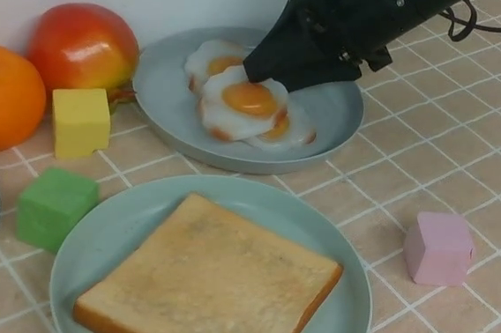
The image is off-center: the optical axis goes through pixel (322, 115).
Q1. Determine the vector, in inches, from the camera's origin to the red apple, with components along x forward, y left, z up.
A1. (22.7, 6.8, 2.1)

